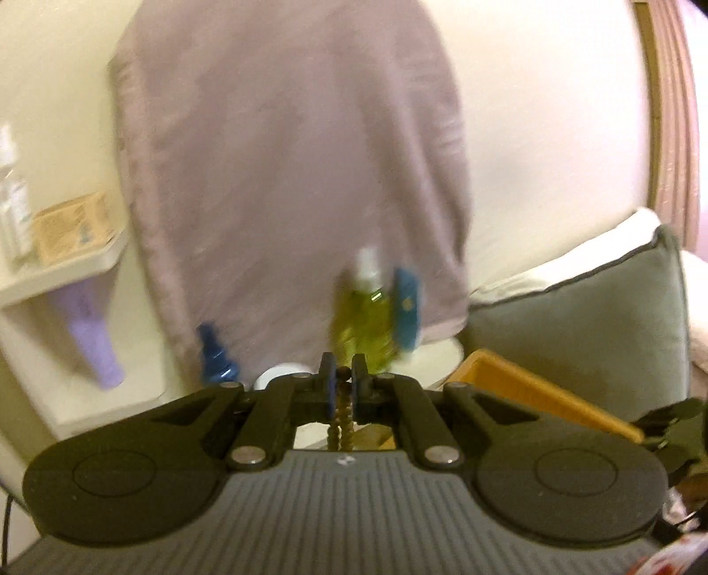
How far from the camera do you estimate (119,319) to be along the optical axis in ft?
0.930

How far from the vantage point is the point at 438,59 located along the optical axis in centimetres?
33.8

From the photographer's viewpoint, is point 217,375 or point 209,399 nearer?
point 209,399

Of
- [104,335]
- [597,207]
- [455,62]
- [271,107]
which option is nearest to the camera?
[104,335]

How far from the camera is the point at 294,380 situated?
10.2 cm

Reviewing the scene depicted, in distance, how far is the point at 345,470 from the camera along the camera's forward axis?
0.191 ft

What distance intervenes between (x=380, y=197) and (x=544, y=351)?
1.051 ft

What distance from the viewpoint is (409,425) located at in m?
0.074

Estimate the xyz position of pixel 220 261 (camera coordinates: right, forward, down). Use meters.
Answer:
(-0.125, 0.308, -0.025)

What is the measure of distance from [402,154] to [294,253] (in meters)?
0.168

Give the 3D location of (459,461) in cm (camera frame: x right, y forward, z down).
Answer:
(2.3, 5.9, 3.6)

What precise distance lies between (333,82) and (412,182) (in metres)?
0.152

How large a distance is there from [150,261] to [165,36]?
0.211m

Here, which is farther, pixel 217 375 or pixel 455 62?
pixel 455 62

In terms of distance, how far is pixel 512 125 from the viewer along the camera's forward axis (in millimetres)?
481

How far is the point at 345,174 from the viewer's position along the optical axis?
33.8 centimetres

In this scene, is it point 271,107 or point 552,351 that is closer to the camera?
point 271,107

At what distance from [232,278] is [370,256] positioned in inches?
5.85

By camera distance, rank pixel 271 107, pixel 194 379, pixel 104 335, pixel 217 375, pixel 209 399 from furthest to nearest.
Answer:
1. pixel 194 379
2. pixel 217 375
3. pixel 271 107
4. pixel 104 335
5. pixel 209 399

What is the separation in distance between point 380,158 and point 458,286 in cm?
24.5

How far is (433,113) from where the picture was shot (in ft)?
1.189

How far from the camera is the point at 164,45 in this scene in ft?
0.645

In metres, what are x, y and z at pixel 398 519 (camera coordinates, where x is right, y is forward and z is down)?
(0.008, 0.045, 0.038)
